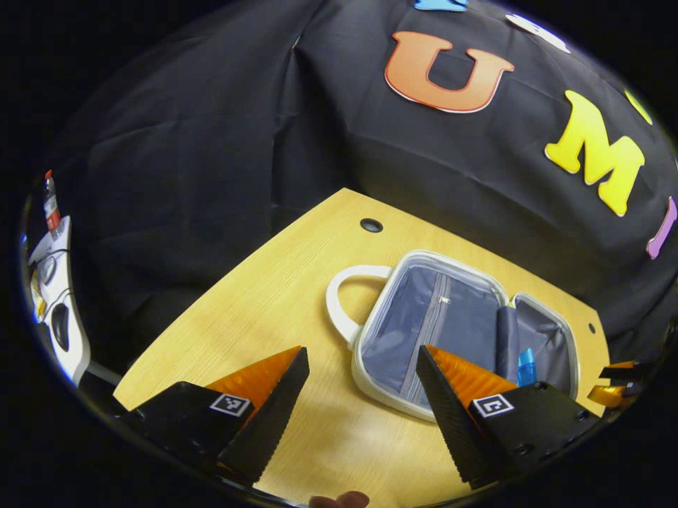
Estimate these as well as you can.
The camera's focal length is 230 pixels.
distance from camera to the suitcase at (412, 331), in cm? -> approximately 23.5 centimetres
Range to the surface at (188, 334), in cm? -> approximately 20.7 centimetres
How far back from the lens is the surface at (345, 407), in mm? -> approximately 187 millimetres
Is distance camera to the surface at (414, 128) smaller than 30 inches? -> yes
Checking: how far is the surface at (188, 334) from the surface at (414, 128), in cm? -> approximately 58.0 centimetres
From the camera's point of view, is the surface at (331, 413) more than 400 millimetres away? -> no
